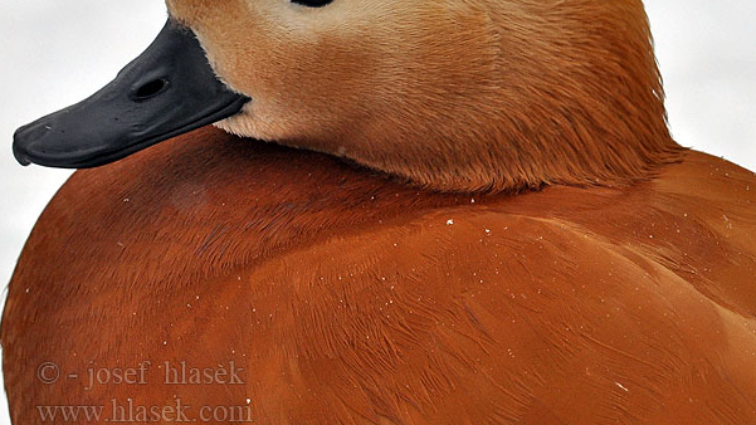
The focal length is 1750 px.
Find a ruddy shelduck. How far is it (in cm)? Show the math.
Position in the image: (385, 203)
Endpoints: (33, 234), (750, 177)
Size in the image = sqrt((750 - 33)**2 + (234 - 177)**2) = 719 px
True size ~ 14.0 cm
Depth = focal length * true size / size in the image = 1750 * 14.0 / 719 = 34.1 cm
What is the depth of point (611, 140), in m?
0.352
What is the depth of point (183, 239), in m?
0.347
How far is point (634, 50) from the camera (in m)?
0.351
